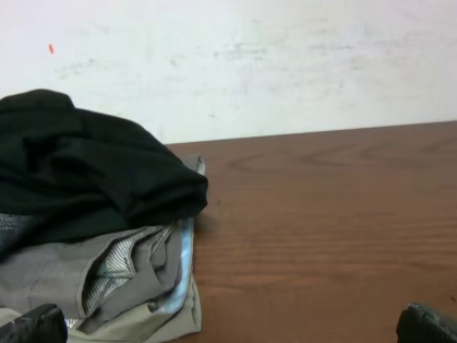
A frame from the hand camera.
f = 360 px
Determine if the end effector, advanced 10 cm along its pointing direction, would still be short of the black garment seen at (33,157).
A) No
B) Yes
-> B
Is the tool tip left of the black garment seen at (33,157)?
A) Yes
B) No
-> B
